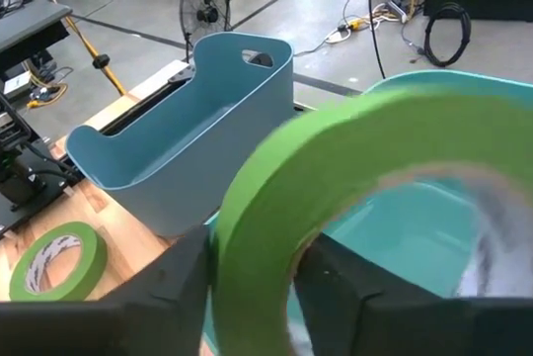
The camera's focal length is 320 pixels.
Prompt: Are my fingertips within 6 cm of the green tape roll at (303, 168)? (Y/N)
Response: Y.

